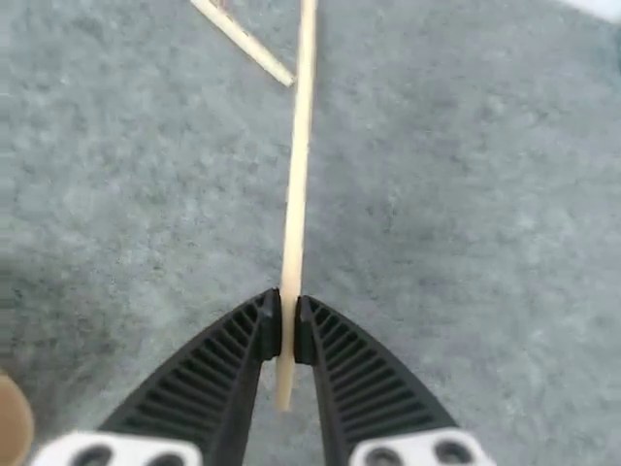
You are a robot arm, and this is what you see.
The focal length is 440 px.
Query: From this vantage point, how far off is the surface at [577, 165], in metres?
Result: 0.23 m
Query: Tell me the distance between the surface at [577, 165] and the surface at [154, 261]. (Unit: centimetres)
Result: 22 cm
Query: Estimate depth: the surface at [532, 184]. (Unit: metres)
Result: 0.22 m
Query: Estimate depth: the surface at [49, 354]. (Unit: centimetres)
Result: 16 cm
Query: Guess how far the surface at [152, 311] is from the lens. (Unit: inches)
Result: 7 in
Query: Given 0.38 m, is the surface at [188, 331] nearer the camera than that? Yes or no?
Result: Yes
